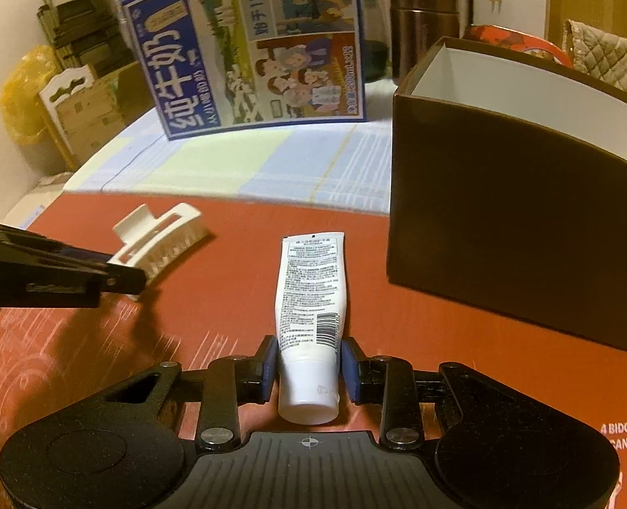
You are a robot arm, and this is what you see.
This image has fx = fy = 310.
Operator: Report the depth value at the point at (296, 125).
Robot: 0.375 metres
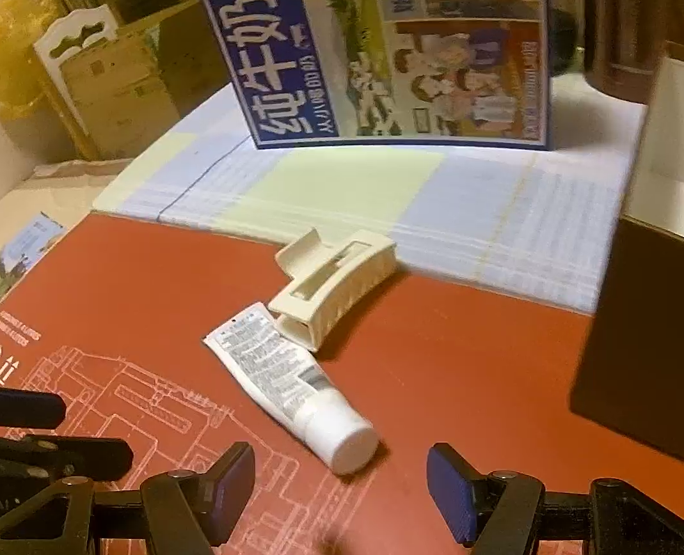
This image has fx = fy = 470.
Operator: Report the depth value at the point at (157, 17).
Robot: 1.084 metres
